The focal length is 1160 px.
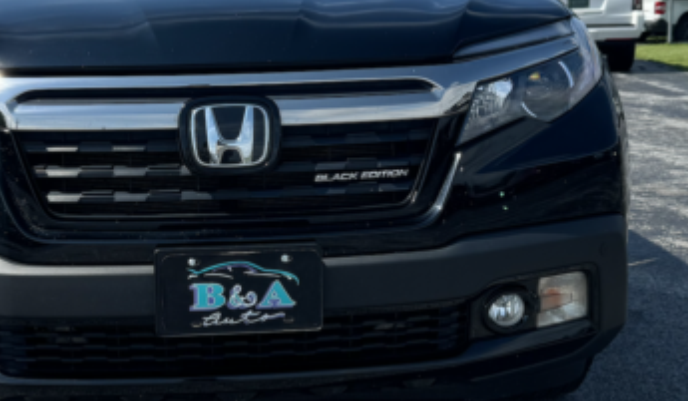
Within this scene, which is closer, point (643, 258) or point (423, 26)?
point (423, 26)

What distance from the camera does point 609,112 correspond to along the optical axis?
277 centimetres

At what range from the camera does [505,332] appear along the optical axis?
104 inches

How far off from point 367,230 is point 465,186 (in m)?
0.24

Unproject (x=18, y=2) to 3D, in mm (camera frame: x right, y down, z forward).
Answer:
(-785, -476, 2740)

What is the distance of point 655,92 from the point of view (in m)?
13.4

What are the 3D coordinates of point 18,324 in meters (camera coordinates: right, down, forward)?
(-0.67, 0.26, 2.39)

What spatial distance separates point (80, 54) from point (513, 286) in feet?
3.51

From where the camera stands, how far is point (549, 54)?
274 centimetres

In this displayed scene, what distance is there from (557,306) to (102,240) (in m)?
1.04

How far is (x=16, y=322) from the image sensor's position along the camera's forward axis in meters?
2.38

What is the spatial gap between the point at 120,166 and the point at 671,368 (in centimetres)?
210

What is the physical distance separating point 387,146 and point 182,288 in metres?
0.53

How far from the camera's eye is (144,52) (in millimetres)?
2432

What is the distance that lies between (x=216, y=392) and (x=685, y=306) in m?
2.54

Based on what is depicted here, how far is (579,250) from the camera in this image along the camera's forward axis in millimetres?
2642

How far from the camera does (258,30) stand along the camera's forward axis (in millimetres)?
2516

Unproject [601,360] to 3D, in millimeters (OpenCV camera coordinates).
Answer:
(815, 505, 3825)

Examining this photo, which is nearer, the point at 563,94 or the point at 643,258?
the point at 563,94

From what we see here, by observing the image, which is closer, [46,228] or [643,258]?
[46,228]

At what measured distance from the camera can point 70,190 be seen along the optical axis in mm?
2408
